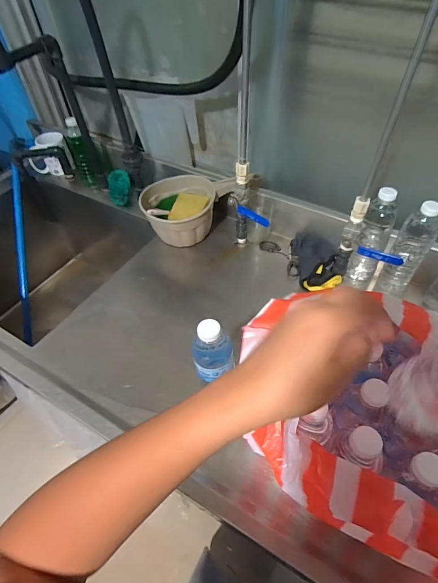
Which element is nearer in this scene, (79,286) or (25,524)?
(25,524)

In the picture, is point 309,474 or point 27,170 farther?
point 27,170

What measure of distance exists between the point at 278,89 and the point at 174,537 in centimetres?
138.0

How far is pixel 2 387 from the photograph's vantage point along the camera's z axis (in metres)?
1.294

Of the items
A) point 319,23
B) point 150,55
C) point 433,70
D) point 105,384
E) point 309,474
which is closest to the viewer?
point 309,474

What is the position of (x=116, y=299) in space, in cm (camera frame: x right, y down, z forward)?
(-21.3, 1.8, 71.2)

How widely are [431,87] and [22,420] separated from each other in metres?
1.748

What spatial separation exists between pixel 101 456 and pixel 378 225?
59.5cm

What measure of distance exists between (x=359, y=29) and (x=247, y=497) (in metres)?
0.991

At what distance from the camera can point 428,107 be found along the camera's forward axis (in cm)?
75.4

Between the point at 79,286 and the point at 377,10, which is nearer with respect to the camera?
the point at 377,10

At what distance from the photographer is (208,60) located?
79.9 centimetres

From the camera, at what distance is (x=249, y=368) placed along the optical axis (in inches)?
9.43

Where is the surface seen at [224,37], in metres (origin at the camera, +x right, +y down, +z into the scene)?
(0.014, -0.541, 0.744)

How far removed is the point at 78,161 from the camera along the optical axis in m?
1.008

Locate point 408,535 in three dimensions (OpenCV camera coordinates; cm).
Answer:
(17.9, 23.1, 29.9)

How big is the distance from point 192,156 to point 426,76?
1.924 feet

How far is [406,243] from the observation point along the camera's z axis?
64.4 centimetres

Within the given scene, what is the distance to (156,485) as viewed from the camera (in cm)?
24.3

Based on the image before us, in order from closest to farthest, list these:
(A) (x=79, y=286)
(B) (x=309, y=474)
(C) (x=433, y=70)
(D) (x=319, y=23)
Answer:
1. (B) (x=309, y=474)
2. (C) (x=433, y=70)
3. (D) (x=319, y=23)
4. (A) (x=79, y=286)

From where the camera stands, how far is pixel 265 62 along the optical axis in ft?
2.315

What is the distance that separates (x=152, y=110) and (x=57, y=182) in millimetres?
420

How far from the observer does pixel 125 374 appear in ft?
2.136
